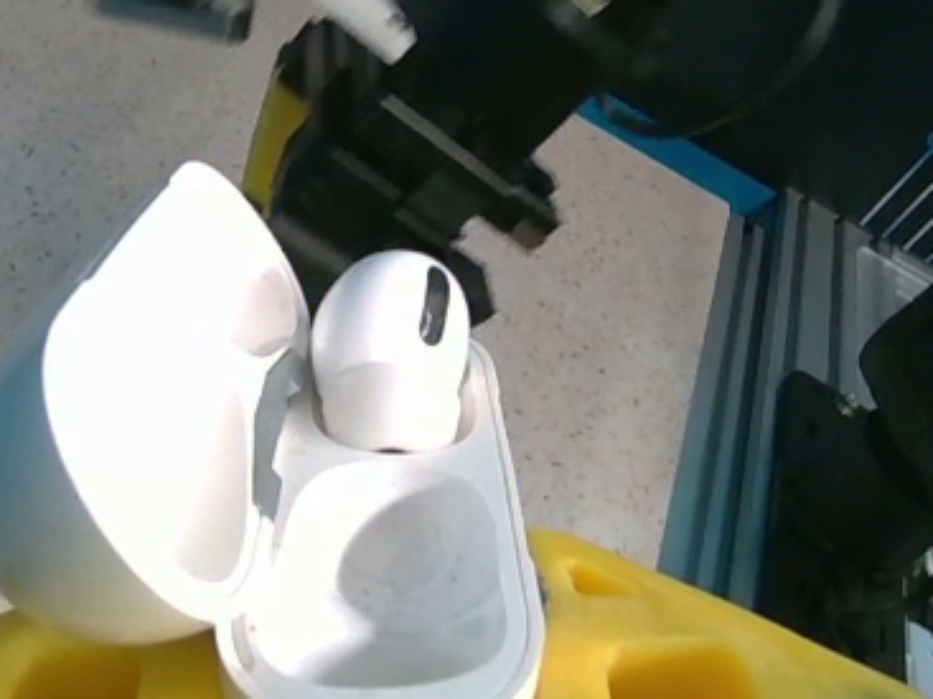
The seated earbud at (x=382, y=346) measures 0.014 meters across.
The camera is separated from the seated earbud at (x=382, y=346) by 0.084 meters.
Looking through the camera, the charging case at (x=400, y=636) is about 0.065 meters away.
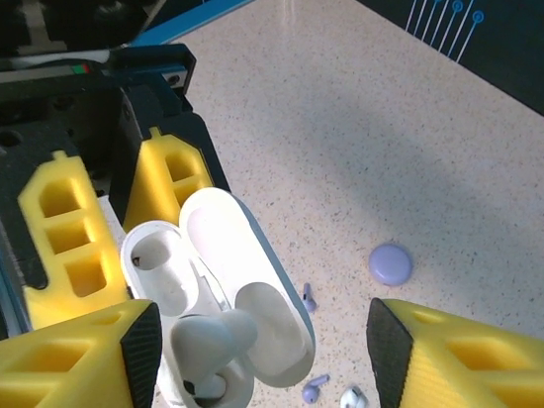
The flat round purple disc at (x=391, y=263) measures 0.050 meters across.
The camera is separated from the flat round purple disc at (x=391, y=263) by 0.446 meters.
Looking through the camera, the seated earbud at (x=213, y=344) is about 0.096 meters away.
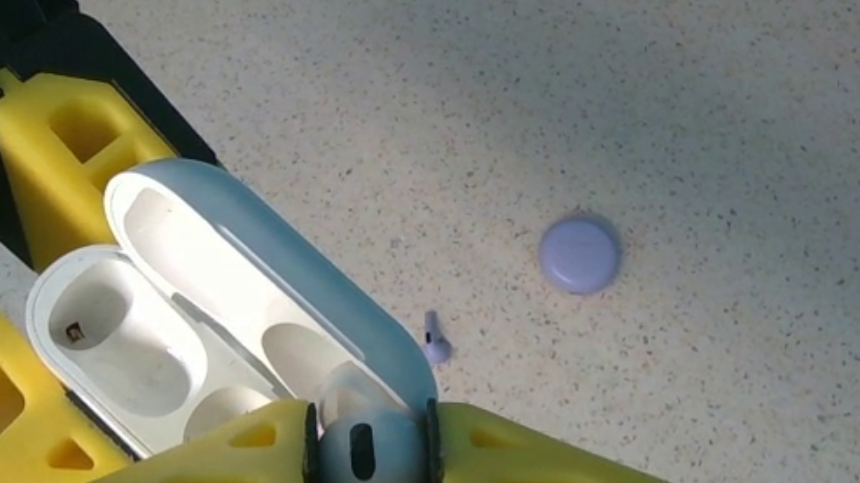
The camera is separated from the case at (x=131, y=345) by 0.105 meters.
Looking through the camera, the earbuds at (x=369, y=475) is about 0.078 meters away.
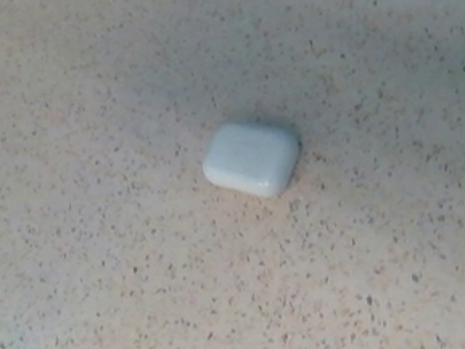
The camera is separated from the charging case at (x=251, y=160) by 0.389 meters.
